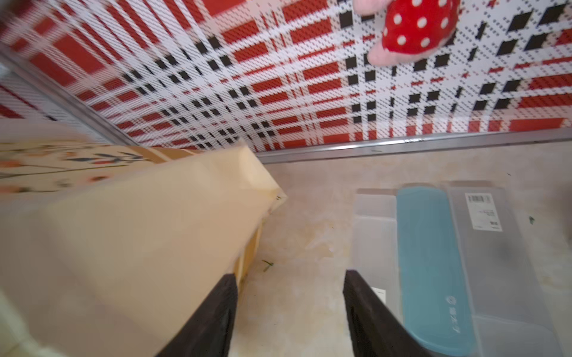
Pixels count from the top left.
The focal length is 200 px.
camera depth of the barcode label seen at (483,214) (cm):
29.7
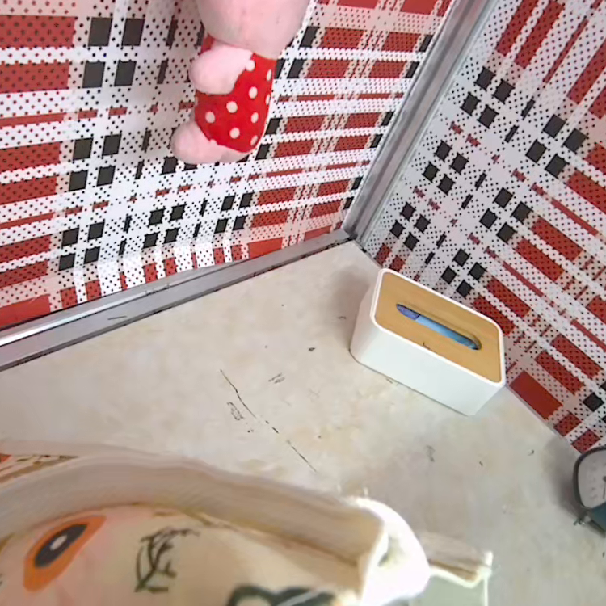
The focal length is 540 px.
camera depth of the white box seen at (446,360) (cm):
64.8
